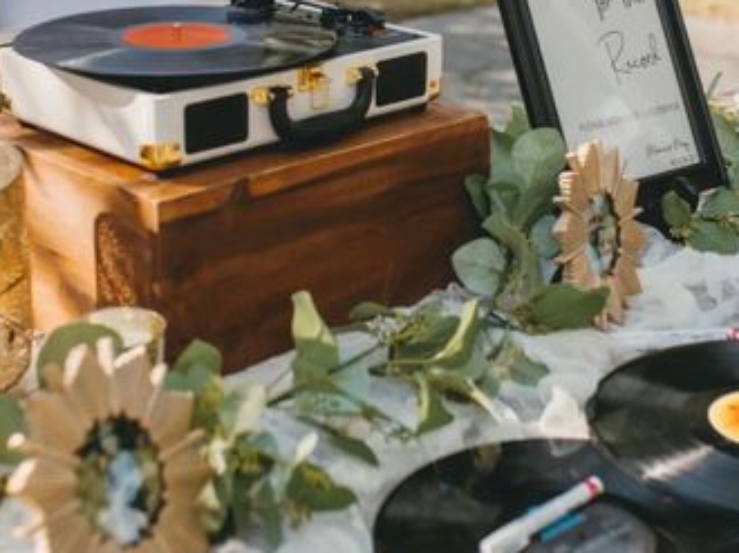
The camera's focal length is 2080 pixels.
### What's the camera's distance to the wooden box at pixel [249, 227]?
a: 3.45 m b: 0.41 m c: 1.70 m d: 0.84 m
c

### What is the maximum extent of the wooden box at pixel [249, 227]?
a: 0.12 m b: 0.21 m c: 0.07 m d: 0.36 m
d

